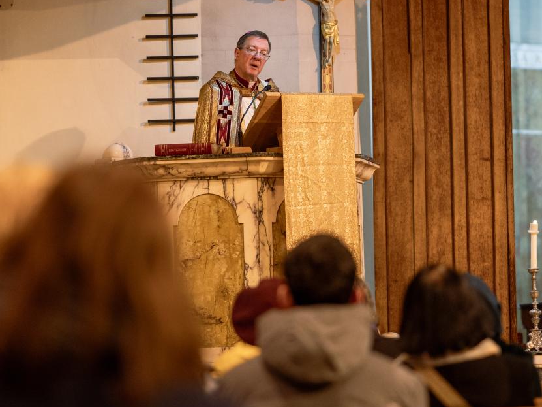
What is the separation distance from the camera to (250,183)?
530 inches

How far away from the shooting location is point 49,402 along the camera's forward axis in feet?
9.48

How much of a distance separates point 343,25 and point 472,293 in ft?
47.8

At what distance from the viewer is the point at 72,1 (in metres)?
20.1

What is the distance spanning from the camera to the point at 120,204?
2890 millimetres

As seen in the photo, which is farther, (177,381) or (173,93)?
(173,93)

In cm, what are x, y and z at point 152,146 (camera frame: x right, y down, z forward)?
(-100, -48, 1988)

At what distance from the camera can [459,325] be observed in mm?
5707

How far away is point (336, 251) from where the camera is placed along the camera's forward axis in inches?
222

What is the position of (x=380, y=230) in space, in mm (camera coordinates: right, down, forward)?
(1015, 248, 21971)

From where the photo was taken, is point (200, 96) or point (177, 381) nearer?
point (177, 381)

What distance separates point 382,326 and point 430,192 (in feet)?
4.40

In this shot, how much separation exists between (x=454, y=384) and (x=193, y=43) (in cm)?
1435

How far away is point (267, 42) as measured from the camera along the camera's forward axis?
684 inches

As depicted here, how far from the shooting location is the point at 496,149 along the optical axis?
2181 centimetres

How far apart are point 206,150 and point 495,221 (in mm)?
8241

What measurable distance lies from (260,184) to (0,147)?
22.8 feet

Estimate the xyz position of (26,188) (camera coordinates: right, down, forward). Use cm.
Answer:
(-33, -2, 320)

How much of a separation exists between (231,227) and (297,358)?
27.6 feet

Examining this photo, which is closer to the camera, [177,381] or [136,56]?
[177,381]

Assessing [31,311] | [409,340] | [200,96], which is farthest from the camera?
[200,96]

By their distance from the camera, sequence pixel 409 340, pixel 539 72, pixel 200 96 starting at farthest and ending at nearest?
pixel 539 72, pixel 200 96, pixel 409 340

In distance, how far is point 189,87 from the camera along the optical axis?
1999 centimetres
